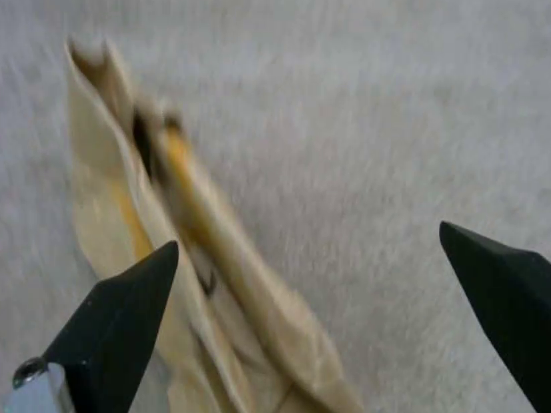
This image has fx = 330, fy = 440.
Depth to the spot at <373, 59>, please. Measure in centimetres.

around 28.1 cm

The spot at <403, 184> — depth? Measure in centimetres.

around 23.5 cm

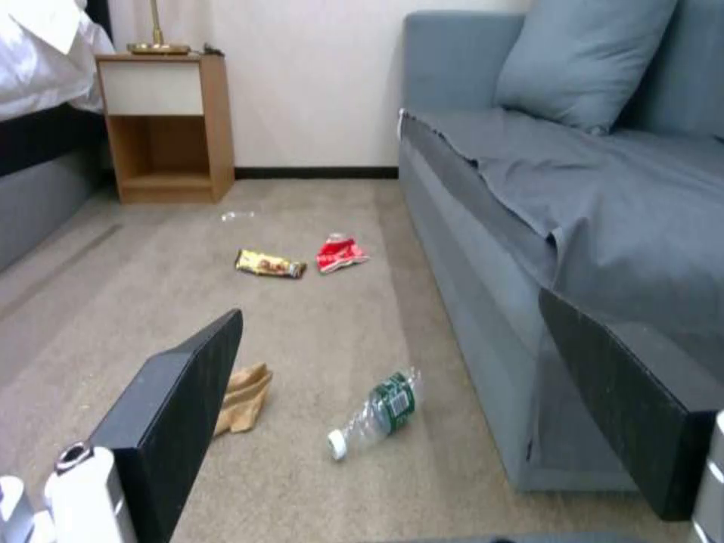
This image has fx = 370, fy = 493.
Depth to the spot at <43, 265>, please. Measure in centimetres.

around 109.5 cm

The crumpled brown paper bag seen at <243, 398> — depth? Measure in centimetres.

around 63.7 cm

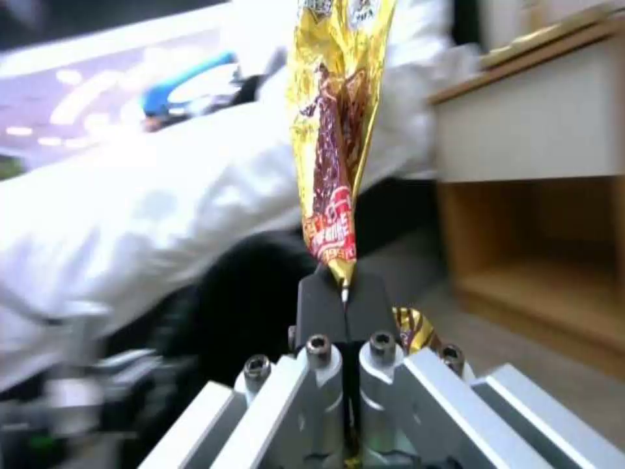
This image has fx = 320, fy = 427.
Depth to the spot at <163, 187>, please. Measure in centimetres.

around 63.6 cm

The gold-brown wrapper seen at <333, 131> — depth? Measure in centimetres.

around 13.5 cm

